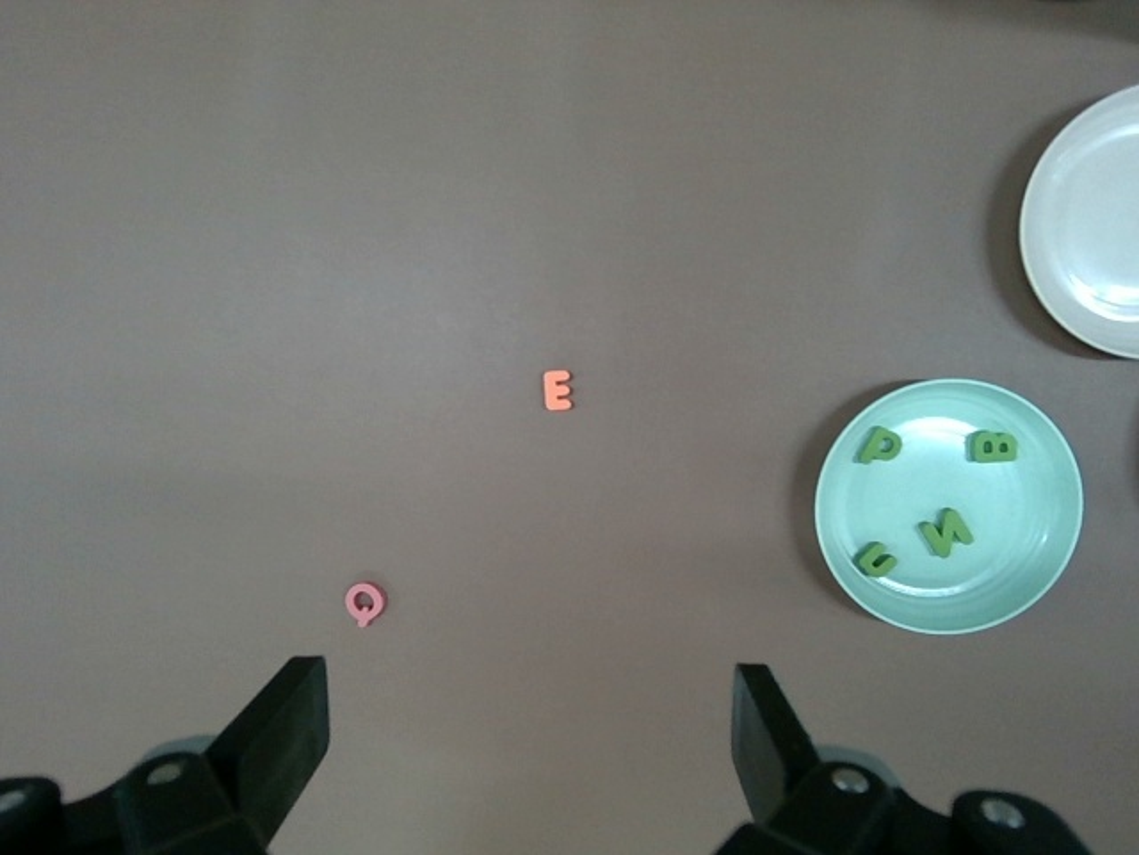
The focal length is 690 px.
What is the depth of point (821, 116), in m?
0.533
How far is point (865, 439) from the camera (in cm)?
54.3
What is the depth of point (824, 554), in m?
0.528
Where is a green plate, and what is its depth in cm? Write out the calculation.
Location: (951, 490)
Edges: (815, 506), (1081, 506)
Size in pixels = 1081 - 815 = 266 px
Real size ~ 19.7 cm
Distance = focal length * real size / size in pixels = 690 * 19.7 / 266 = 51.1 cm
